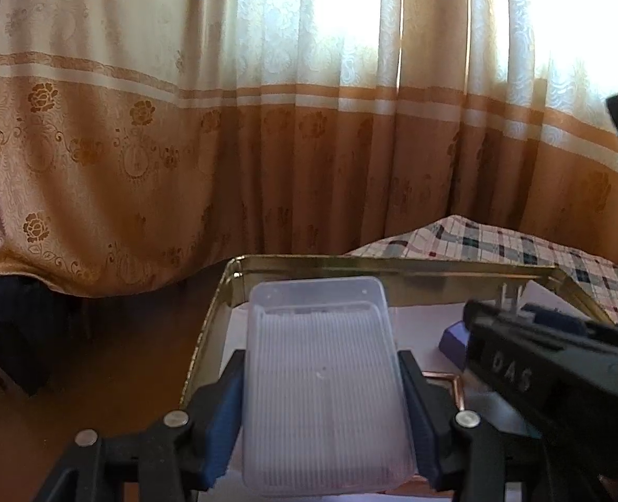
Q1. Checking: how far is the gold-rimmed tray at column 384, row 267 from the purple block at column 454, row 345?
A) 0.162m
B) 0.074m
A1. B)

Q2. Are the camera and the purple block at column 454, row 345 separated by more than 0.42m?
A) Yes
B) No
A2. B)

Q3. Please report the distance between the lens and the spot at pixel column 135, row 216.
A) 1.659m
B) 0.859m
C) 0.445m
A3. B)

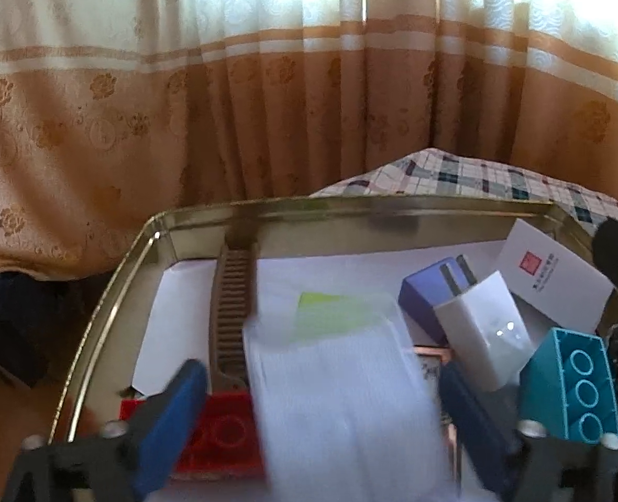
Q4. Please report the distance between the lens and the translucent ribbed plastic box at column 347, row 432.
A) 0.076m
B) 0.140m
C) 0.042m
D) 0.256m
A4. A)

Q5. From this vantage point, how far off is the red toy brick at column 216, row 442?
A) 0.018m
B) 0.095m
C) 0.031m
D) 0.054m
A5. B)

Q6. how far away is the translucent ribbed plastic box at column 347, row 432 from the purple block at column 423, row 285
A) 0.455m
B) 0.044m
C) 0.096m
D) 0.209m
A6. C)

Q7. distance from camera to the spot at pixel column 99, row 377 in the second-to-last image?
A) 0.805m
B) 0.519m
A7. A)

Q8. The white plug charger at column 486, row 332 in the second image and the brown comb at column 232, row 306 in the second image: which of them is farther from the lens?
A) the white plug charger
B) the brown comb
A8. B)

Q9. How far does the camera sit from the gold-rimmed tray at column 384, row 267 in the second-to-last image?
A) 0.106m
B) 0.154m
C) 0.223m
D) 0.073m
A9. C)

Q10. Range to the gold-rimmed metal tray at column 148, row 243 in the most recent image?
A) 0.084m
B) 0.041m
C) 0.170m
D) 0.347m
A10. C)

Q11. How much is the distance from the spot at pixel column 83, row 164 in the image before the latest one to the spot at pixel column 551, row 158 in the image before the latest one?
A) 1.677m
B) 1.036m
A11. B)

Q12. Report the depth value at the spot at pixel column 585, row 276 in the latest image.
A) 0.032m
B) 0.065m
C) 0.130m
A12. C)

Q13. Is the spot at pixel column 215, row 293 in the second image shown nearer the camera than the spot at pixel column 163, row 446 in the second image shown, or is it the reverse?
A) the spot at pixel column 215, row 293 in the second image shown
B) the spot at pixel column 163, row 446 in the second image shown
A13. B)

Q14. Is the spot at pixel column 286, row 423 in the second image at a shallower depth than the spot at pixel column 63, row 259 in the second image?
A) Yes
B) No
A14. A)

